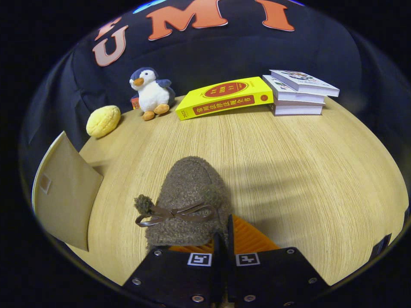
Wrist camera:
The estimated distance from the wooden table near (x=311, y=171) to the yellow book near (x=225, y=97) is 10.8 inches.
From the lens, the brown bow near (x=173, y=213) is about 4.7 inches away.
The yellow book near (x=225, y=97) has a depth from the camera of 12.8 inches.
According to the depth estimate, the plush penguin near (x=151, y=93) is 16.3 inches from the camera.
